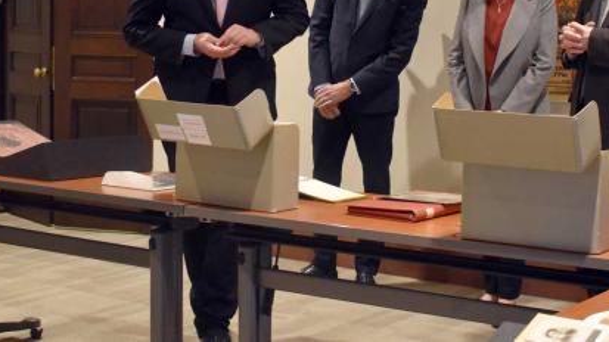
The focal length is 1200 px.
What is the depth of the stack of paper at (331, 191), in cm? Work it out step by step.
Edges: (298, 178), (363, 196)
Real size ≈ 18.8 cm
Apparent size = sqrt((363 - 298)^2 + (196 - 178)^2) = 67 px
Distance from the camera = focal length * real size / apparent size = 1200 * 18.8 / 67 = 336.7 cm
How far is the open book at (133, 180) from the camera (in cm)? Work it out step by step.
Edges: (101, 180), (174, 182)
Real size ≈ 21.1 cm
Apparent size = sqrt((174 - 101)^2 + (182 - 180)^2) = 73 px
Distance from the camera = focal length * real size / apparent size = 1200 * 21.1 / 73 = 346.8 cm
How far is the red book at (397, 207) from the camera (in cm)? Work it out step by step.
Edges: (348, 204), (458, 212)
Real size ≈ 28.1 cm
Apparent size = sqrt((458 - 348)^2 + (212 - 204)^2) = 110 px
Distance from the camera = focal length * real size / apparent size = 1200 * 28.1 / 110 = 306.5 cm
